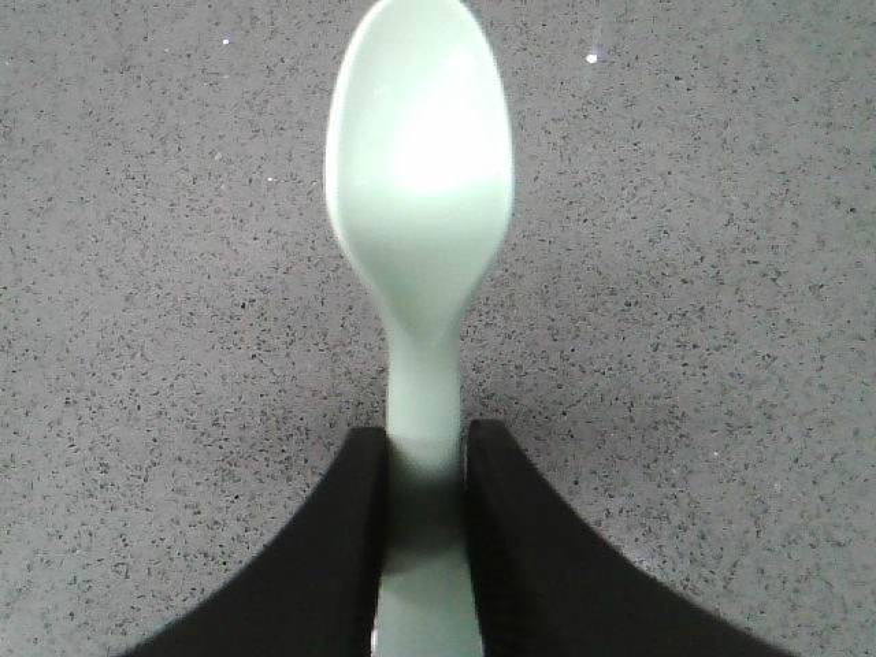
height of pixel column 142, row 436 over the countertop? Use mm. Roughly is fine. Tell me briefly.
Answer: Its height is 0 millimeters.
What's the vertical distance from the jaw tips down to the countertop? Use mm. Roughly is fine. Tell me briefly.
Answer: The tips are 218 millimeters up.
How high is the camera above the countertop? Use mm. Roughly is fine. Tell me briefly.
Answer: It's 342 millimeters up.
